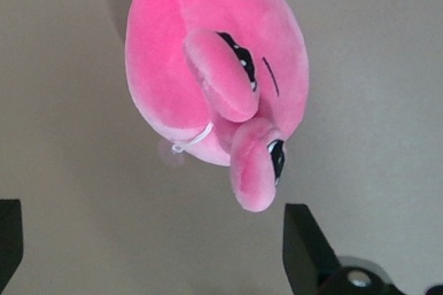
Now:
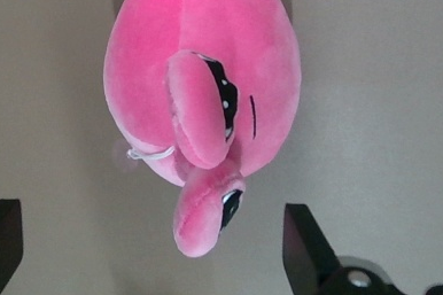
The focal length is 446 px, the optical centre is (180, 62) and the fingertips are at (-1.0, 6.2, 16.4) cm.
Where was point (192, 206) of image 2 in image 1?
[243, 160]
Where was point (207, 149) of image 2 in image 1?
[240, 100]
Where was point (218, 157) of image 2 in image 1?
[252, 107]
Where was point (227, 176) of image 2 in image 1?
[266, 128]
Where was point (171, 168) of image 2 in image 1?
[215, 144]
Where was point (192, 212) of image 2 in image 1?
[245, 167]
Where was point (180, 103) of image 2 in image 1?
[205, 68]
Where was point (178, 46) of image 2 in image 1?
[187, 33]
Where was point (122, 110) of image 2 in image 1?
[155, 109]
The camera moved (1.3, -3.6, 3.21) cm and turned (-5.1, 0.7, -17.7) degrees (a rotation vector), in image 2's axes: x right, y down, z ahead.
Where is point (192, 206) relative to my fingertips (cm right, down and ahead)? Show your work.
In image 1: (243, 160)
Lens distortion: small
Corrected for the turn = (243, 160) rotated by (5.1, -0.7, 17.7) degrees = (210, 133)
Shift in y = 133 - 206 = -73 px
Pixels from centre = 133 - 62 = 71 px
Depth = (focal length * move down - pixels from centre * move ahead) / shift = (446 * (-3.6) - 71 * 3.21) / (-73) = (-1605.6 - 227.91) / (-73) = -1833.51 / (-73) = 25.1 cm
Right of the camera = (x - centre x) * depth / focal length = (192 - 180) * 25.1 / 446 = 0.7 cm
Down from the camera = (y - centre y) * depth / focal length = (206 - 62) * 25.1 / 446 = 8.1 cm
Offset = (right, down, depth) - fingertips = (0.7, 8.1, 25.1) - (-1.0, 6.2, 16.4) = (1.7, 1.9, 8.7) cm
Is that point where the fingertips would close? no
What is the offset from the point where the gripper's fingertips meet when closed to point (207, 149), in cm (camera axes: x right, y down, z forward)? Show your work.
In image 1: (240, 100)
Lens distortion: small
Corrected for the turn = (240, 100) rotated by (5.1, -0.7, 17.7) degrees = (226, 76)
Shift in y = 76 - 149 = -73 px
Pixels from centre = 76 - 62 = 14 px
Depth = (focal length * move down - pixels from centre * move ahead) / shift = (446 * (-3.6) - 14 * 3.21) / (-73) = (-1605.6 - 44.94) / (-73) = -1650.54 / (-73) = 22.6 cm
Right of the camera = (x - centre x) * depth / focal length = (207 - 180) * 22.6 / 446 = 1.4 cm
Down from the camera = (y - centre y) * depth / focal length = (149 - 62) * 22.6 / 446 = 4.4 cm
Offset = (right, down, depth) - fingertips = (1.4, 4.4, 22.6) - (-1.0, 6.2, 16.4) = (2.4, -1.8, 6.2) cm
Is that point where the fingertips would close? no
